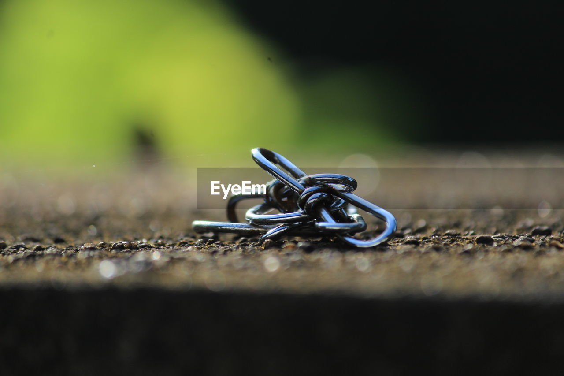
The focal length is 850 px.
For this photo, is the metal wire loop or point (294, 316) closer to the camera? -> point (294, 316)
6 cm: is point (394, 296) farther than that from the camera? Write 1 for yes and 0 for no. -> 1
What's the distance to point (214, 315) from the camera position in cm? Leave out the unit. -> 13.4
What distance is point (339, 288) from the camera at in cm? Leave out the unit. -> 13.4
